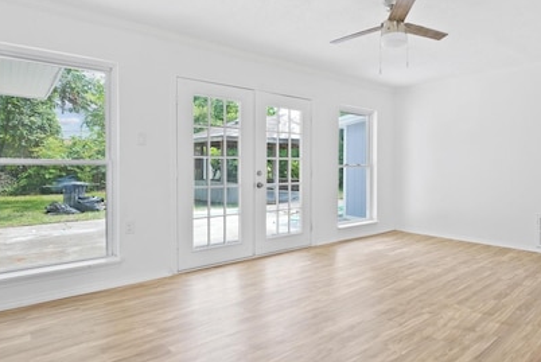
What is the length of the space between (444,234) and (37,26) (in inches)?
223

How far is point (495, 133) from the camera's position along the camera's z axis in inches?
198

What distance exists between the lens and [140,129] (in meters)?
4.07

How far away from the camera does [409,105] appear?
20.4 ft

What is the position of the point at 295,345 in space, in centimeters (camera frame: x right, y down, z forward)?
(18, 107, 250)

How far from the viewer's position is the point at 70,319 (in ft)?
10.5

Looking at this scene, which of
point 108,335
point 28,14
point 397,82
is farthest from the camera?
point 397,82

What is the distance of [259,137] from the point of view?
16.0 ft

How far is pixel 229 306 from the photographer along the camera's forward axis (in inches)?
129

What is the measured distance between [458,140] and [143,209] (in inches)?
177

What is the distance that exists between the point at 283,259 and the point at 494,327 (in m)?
2.66

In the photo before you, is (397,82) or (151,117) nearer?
(151,117)

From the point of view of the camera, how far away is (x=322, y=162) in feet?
18.0

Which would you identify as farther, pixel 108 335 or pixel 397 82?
pixel 397 82

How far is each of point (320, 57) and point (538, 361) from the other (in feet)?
12.9

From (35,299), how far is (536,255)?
5.47 metres

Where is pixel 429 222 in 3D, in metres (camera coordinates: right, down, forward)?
(2.66, 0.69, 5.97)

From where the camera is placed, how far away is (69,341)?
111 inches

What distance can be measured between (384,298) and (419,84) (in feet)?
13.5

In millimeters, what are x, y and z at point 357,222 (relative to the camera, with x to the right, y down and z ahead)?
(1456, 686, 6107)

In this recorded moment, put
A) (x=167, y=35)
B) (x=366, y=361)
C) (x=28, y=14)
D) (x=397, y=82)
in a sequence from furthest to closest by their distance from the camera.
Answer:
(x=397, y=82)
(x=167, y=35)
(x=28, y=14)
(x=366, y=361)

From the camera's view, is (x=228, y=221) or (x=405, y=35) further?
(x=228, y=221)

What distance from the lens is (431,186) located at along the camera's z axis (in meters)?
5.93
